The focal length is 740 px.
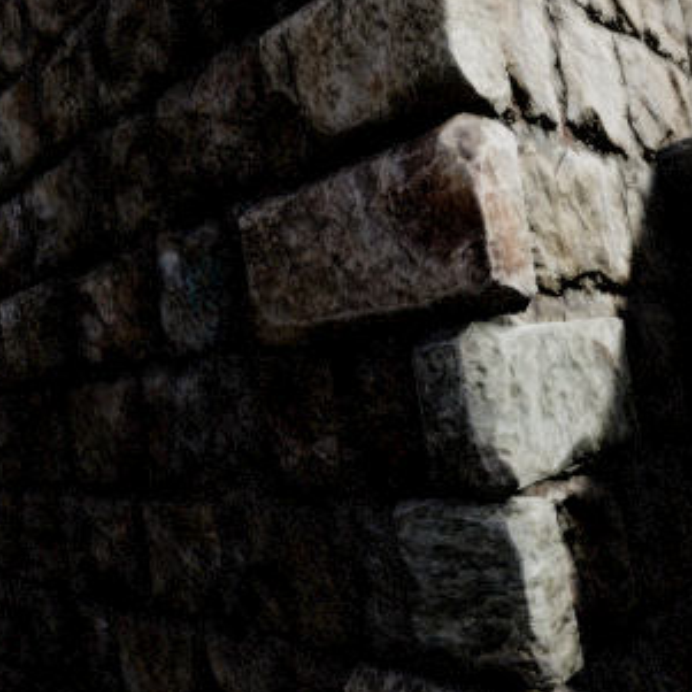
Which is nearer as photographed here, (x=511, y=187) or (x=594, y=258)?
(x=511, y=187)

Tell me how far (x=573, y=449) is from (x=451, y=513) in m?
0.32

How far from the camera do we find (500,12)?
173 centimetres

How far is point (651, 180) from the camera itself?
7.41 ft

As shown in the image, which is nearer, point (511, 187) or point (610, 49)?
point (511, 187)

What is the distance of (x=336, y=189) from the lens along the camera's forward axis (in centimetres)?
169

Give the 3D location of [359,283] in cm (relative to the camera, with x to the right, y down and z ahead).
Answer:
(3, -14, 167)

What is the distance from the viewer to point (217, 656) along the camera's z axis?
89.3 inches

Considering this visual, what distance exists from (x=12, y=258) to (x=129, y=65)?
1160 mm

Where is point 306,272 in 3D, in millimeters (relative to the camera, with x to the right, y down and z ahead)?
(-93, -178, 1778)

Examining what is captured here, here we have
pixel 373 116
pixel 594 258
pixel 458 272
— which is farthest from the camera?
pixel 594 258

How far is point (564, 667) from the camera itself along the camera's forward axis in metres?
1.47

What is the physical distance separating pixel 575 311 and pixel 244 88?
1.05 meters

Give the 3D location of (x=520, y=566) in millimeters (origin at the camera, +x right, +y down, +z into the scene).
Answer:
(349, 439, 1466)

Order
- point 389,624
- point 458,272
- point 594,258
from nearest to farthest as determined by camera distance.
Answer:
1. point 458,272
2. point 389,624
3. point 594,258

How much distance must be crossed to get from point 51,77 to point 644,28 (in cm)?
211

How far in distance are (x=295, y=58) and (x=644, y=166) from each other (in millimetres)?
1151

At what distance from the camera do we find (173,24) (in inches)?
86.4

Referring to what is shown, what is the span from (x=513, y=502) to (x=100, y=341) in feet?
5.61

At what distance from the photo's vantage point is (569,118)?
75.2 inches

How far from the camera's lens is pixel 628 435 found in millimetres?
1871

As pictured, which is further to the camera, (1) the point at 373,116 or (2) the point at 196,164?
(2) the point at 196,164

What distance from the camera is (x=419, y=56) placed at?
4.96 ft
